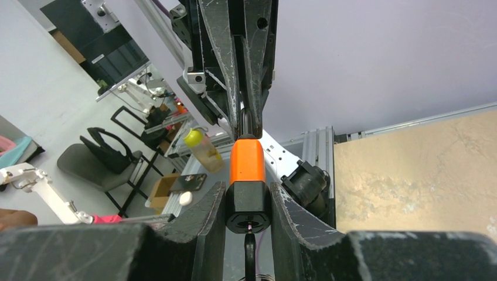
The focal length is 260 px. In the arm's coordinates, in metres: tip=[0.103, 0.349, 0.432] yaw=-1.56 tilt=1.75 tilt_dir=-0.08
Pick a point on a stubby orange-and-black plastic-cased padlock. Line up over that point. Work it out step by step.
Stubby orange-and-black plastic-cased padlock: at (247, 193)
Spot straight below the gripper: (249, 188)
Error right in the image: about 0.007 m
Error up in the image: about -0.021 m
Image right, in the arm's axes = (cos(yaw), sin(yaw)) = (cos(-1.56), sin(-1.56)) = (0.011, -1.000)
Image up, in the arm's axes = (-sin(yaw), cos(yaw)) = (1.000, 0.011)
Move = error right * image right + error up * image up = 0.007 * (0.011, -1.000) + (-0.021) * (1.000, 0.011) = (-0.021, -0.007) m
New position = tip + move = (0.103, 0.349) + (-0.021, -0.007) = (0.082, 0.342) m
Distance to move = sqrt((-0.021)^2 + (-0.007)^2) = 0.022 m
Lined up to begin with (within 0.02 m)? 0.022 >= 0.02, so no
